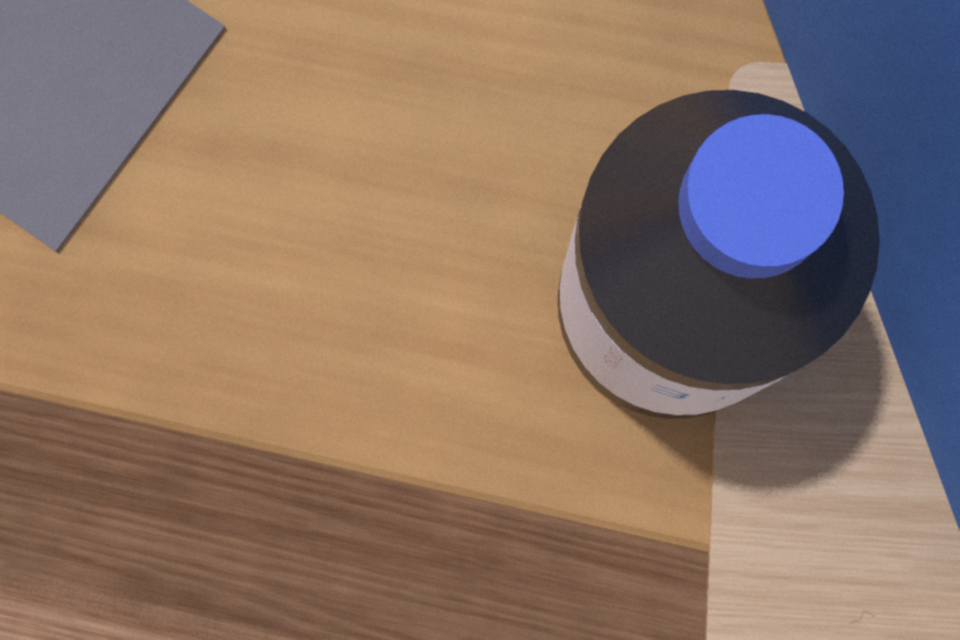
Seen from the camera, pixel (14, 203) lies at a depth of 41.6 centimetres.
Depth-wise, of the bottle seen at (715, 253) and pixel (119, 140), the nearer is the bottle seen at (715, 253).
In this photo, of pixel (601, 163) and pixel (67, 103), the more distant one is pixel (67, 103).
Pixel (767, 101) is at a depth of 31.9 centimetres.
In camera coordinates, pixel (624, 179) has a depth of 31.0 centimetres.
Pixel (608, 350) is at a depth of 34.2 centimetres.
